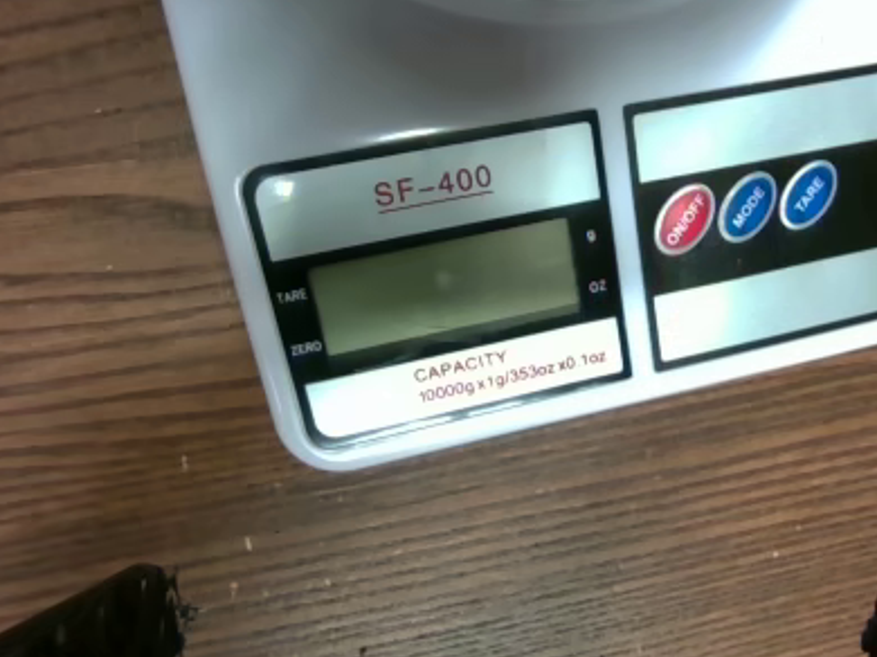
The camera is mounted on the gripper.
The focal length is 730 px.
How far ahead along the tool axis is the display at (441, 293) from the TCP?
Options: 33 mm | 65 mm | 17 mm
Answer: 65 mm
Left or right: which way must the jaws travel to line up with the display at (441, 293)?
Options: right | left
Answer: left
